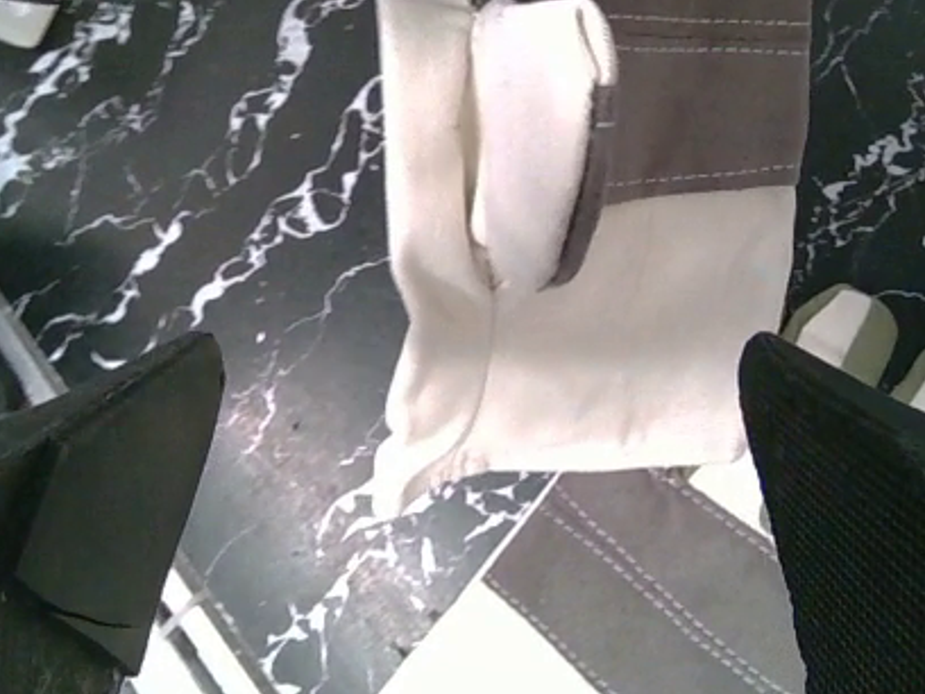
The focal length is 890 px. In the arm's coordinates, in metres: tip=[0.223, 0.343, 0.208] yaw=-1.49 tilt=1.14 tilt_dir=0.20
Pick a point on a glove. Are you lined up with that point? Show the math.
Glove: at (633, 107)
Going straight down, the gripper lands at: (543, 384)
Error right in the picture ≈ 0.024 m
Error up in the picture ≈ 0.057 m
Picture right, in the arm's axes = (cos(yaw), sin(yaw)) = (cos(-1.49), sin(-1.49)) = (0.081, -0.997)
Picture up, in the arm's axes = (-sin(yaw), cos(yaw)) = (0.997, 0.081)
Move = error right · picture right + error up · picture up = 0.024 · (0.081, -0.997) + 0.057 · (0.997, 0.081) = (0.059, -0.019) m
Goal = tip + move = (0.223, 0.343) + (0.059, -0.019) = (0.282, 0.324) m
Distance to move = √(0.059² + (-0.019)²) = 0.062 m
Lined up (within 0.02 m)? 0.062 ≥ 0.02, so no
